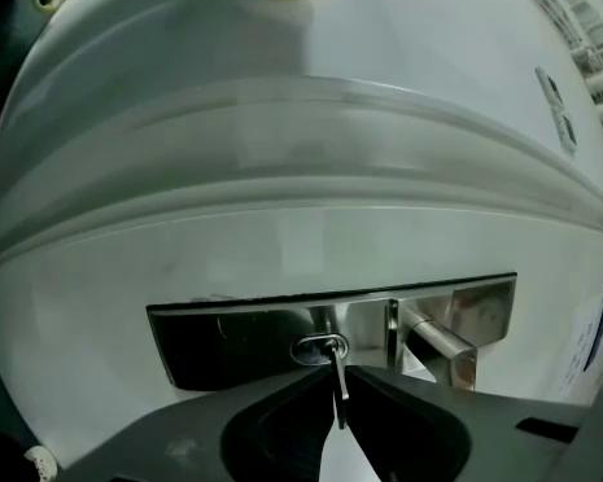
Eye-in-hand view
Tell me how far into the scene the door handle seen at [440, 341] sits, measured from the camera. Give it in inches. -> 3.7in
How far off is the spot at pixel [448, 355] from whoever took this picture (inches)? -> 3.3in
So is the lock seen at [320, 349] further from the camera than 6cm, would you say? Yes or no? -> Yes
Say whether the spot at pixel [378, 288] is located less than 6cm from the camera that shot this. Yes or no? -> No
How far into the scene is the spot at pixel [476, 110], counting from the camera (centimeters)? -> 14.4cm
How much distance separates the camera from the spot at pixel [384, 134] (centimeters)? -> 13.5cm
